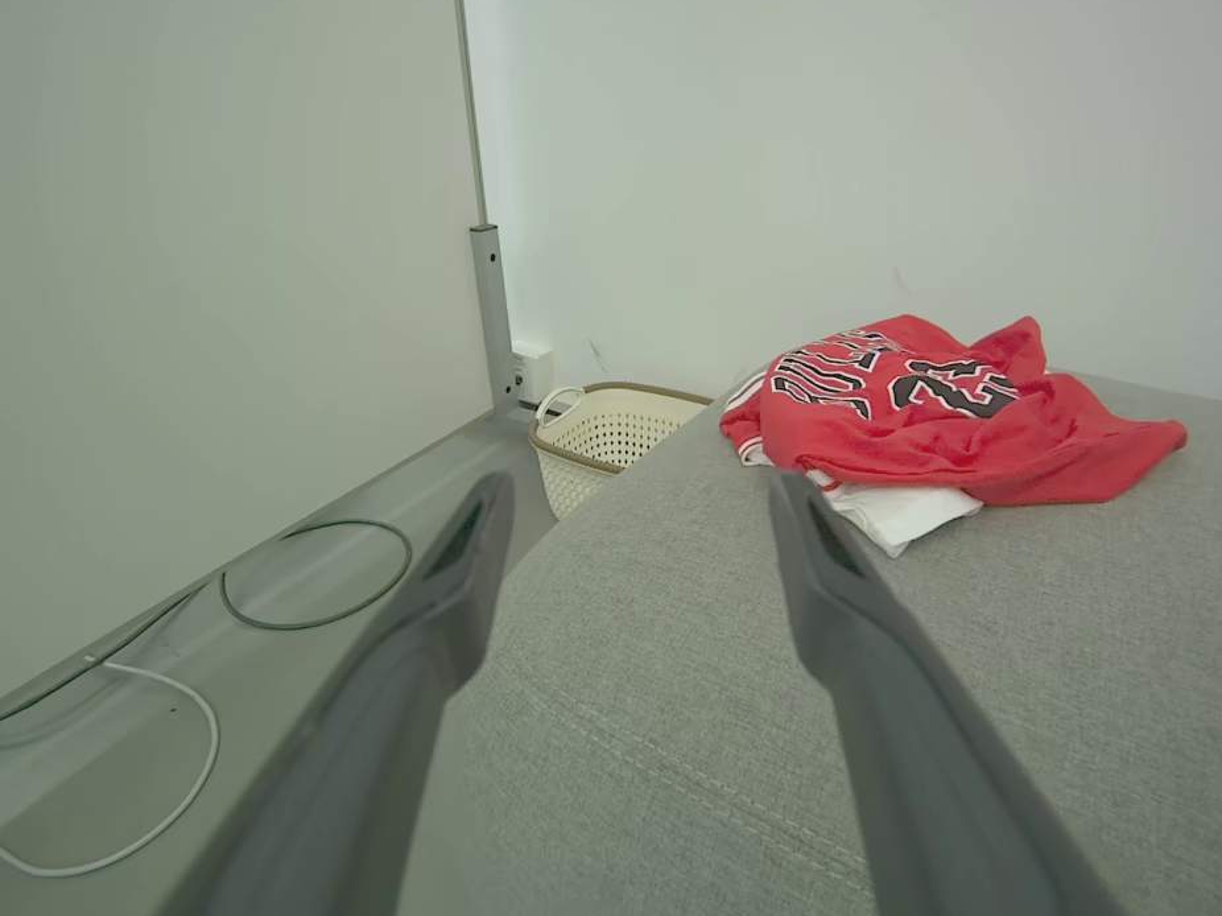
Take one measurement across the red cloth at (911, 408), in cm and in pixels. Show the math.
True size ~ 21.4 cm
Endpoints: (729, 405), (1110, 413)
Size in pixels = sqrt((1110 - 729)**2 + (413 - 405)**2) = 381 px
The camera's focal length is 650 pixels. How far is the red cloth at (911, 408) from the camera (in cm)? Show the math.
Distance from the camera = focal length * true size / size in pixels = 650 * 21.4 / 381 = 36.5 cm
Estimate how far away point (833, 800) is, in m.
0.22
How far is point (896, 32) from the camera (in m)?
0.63
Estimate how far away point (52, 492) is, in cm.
58.1
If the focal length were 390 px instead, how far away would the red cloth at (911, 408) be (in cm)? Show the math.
Distance from the camera = focal length * true size / size in pixels = 390 * 21.4 / 381 = 21.9 cm
